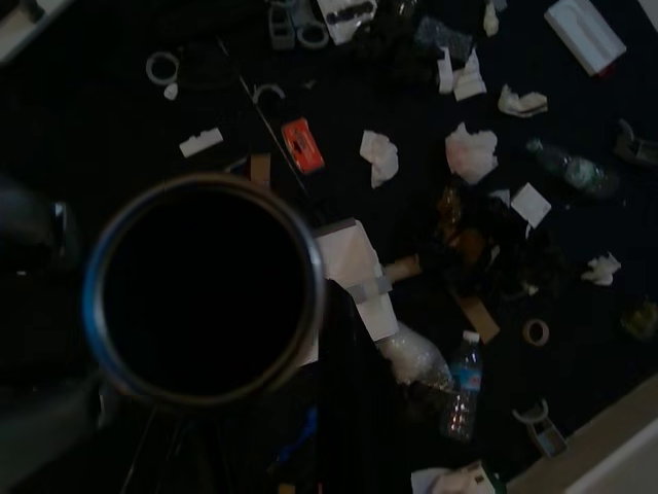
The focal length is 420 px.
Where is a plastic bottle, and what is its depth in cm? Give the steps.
Position in the image: (458, 421)
Edge pixels: (455, 437), (472, 333)
Span in pixels = sqrt((472 - 455)^2 + (437 - 333)^2) = 105 px
Real span ≈ 15.2 cm
Distance from the camera = focal length * real span / span in pixels = 420 * 15.2 / 105 = 60.8 cm
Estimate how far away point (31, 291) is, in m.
0.59
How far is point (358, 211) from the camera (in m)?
0.65
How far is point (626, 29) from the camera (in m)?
0.78
